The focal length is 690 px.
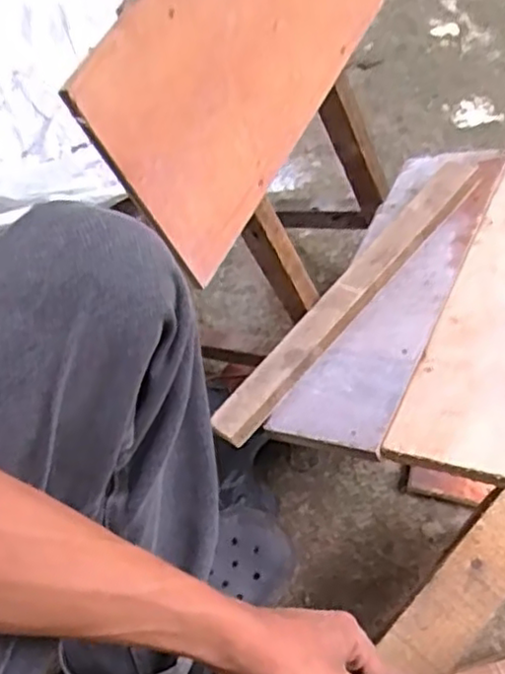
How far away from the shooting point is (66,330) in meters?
0.349

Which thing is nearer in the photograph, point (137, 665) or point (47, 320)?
point (47, 320)

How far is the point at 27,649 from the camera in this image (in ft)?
1.203

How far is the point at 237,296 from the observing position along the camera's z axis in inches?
34.31

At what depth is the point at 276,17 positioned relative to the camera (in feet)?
1.841

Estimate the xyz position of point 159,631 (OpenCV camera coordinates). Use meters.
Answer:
(-0.052, 0.163, 0.362)

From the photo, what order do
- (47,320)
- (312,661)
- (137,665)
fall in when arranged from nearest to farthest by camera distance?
(47,320), (312,661), (137,665)

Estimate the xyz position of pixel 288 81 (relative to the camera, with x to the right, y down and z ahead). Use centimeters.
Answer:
(2.6, -20.4, 58.6)

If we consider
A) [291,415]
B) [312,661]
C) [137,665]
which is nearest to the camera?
[312,661]

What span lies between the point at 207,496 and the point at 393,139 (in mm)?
690

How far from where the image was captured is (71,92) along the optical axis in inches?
16.32

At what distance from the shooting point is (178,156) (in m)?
0.490

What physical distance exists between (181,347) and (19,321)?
9.4 centimetres

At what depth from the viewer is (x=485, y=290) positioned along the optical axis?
0.618 m

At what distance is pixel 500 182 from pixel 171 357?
0.445 metres

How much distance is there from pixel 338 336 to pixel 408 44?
66.6 cm

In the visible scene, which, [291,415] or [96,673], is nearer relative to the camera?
[96,673]

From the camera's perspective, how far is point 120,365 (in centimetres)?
36.3

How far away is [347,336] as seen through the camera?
0.641 meters

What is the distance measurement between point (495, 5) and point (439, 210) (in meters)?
0.673

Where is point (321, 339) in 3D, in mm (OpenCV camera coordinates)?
(60, 6, 633)

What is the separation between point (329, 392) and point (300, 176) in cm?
45.8

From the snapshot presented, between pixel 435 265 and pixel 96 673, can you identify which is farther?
pixel 435 265
